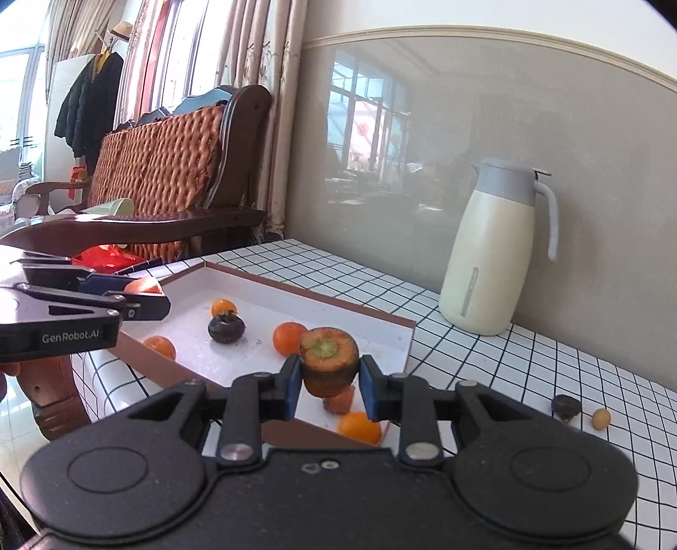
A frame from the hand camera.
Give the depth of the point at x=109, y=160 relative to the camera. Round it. 1.31 m
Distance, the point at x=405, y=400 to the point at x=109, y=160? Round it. 1.89 m
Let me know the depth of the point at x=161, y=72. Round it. 1.48 m
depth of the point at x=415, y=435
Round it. 0.06 m
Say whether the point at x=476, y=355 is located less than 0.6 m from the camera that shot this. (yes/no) yes
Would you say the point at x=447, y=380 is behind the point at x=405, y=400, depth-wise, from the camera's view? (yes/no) yes
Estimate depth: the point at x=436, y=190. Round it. 0.59 m
